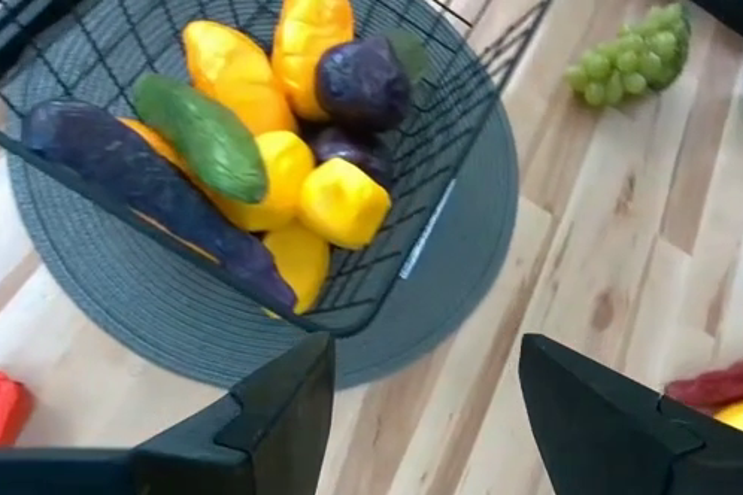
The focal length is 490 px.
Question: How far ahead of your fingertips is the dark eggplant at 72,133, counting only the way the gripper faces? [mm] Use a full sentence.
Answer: The forward offset of the dark eggplant at 72,133 from the gripper's fingertips along the gripper's pointing direction is 153 mm.

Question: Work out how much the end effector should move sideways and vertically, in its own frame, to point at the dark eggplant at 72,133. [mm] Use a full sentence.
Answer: Move the gripper 172 mm to the left and 39 mm up.

